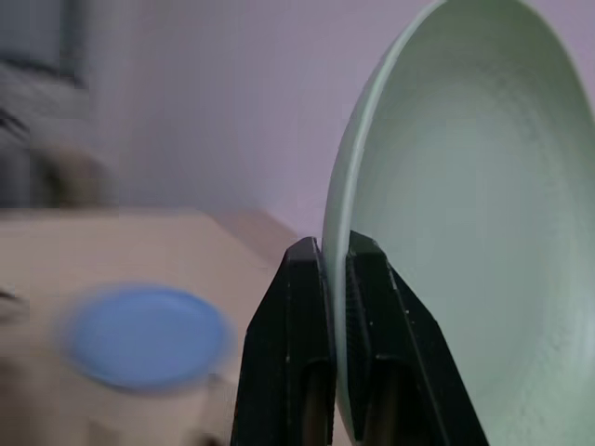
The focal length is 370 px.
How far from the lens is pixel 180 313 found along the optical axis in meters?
0.525

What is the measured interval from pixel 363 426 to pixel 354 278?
1.06 inches

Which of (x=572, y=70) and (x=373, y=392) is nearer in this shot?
(x=373, y=392)

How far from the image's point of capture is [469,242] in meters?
0.143

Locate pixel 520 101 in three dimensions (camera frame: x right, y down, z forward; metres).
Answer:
(0.096, -0.052, 0.154)

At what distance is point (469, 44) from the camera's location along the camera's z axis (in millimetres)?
125

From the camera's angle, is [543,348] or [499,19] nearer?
[499,19]

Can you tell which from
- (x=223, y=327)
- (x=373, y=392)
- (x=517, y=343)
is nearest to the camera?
(x=373, y=392)

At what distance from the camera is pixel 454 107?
5.27 inches

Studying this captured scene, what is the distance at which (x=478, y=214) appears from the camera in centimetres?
14.7

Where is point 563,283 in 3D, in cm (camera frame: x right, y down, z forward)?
(13.3, 3.0, 17.8)

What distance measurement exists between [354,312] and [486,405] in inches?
4.61

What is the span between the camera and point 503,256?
158mm

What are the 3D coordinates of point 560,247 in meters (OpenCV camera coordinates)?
(0.131, 0.012, 0.178)

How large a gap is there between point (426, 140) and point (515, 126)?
6.0cm

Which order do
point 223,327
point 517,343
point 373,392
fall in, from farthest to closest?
point 223,327, point 517,343, point 373,392

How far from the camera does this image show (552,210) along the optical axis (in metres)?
0.176

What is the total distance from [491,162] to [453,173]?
0.091 feet

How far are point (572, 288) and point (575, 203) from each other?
0.042 metres

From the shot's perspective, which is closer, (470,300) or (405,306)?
(405,306)

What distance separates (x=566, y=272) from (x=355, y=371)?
0.549 ft

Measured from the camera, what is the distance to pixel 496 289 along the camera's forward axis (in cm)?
15.5

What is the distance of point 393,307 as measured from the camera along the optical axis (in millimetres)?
65
